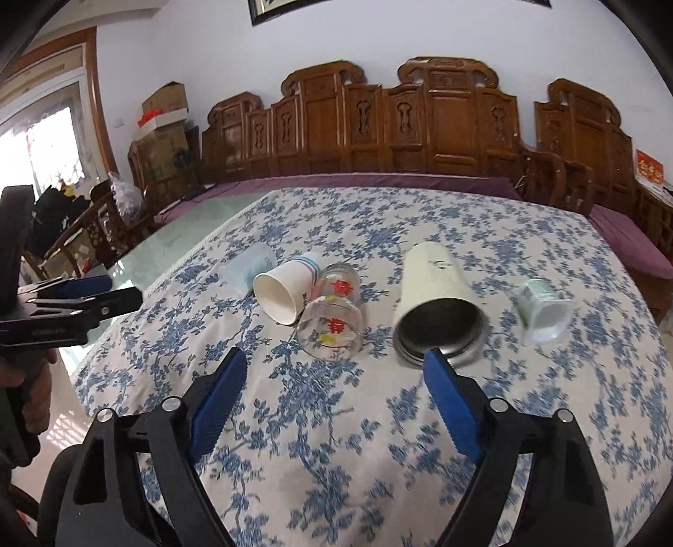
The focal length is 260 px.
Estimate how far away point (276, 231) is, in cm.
54.6
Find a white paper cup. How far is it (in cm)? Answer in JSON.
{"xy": [286, 290], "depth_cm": 29.5}
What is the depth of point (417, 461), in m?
0.168
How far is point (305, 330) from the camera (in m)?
0.306
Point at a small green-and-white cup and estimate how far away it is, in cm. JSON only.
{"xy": [543, 307], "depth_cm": 20.5}
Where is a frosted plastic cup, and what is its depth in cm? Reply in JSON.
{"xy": [248, 269], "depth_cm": 37.8}
